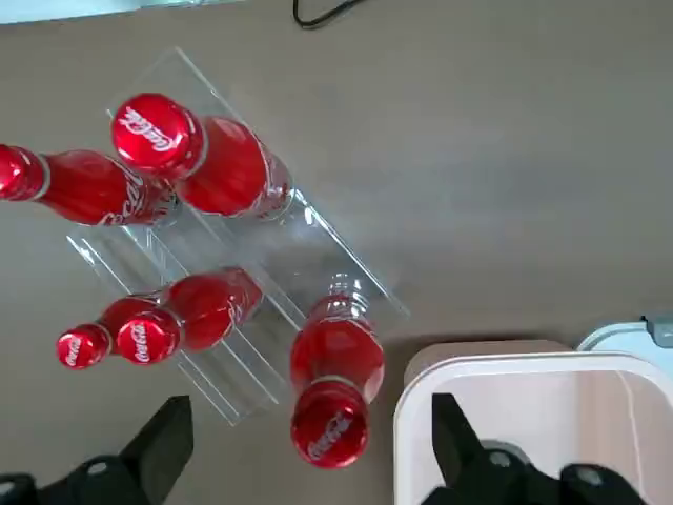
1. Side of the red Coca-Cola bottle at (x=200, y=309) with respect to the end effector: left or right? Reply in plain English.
The answer is left.
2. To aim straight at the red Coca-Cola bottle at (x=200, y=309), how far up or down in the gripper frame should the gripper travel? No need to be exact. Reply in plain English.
It's 7 mm up.
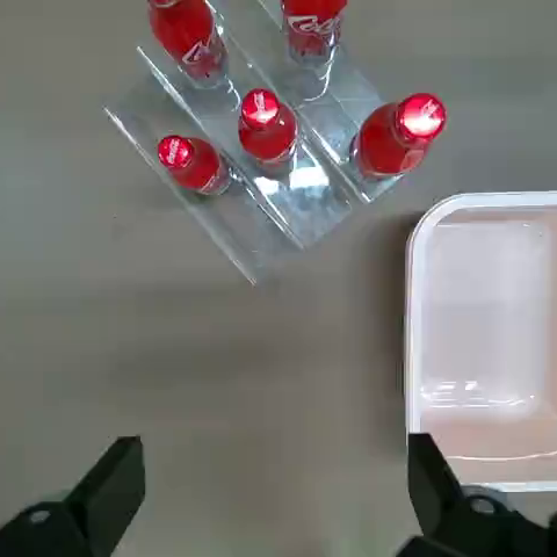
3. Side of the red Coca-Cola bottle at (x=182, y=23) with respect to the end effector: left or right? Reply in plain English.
The answer is left.
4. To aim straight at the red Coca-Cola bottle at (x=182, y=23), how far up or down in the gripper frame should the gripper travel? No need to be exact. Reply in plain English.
It's 234 mm up.
